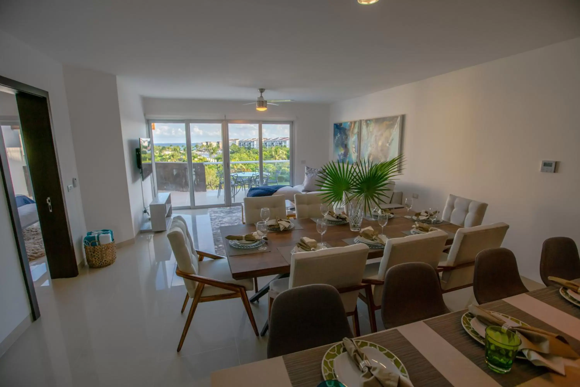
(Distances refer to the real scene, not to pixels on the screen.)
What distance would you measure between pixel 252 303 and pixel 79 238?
2439mm

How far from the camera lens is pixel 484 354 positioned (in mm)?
1010

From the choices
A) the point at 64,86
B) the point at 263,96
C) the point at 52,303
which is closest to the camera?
the point at 52,303

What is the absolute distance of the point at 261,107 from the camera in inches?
185

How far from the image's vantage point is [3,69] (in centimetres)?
218

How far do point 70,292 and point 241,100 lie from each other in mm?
4582

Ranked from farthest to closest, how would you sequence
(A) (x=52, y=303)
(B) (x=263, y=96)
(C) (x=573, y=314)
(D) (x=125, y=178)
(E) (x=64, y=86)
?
1. (B) (x=263, y=96)
2. (D) (x=125, y=178)
3. (E) (x=64, y=86)
4. (A) (x=52, y=303)
5. (C) (x=573, y=314)

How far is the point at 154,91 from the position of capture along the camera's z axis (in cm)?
487

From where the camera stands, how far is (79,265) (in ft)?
11.0

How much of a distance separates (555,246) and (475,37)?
180 centimetres

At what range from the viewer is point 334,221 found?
9.34 ft

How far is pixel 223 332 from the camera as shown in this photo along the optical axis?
2.29m

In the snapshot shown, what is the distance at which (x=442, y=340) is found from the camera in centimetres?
108

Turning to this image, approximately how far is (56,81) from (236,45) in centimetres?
226

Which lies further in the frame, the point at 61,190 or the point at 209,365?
the point at 61,190

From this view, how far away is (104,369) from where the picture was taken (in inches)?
75.1

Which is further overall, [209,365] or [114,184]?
[114,184]

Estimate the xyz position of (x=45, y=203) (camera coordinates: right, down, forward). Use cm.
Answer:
(-268, 11, 297)

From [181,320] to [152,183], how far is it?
425cm

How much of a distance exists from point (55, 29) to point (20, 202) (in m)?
4.44

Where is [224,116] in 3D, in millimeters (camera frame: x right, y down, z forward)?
(-1498, -1748, 6152)

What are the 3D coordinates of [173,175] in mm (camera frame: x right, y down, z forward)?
(-2708, -423, 6266)

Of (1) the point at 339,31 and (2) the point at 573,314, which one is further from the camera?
(1) the point at 339,31
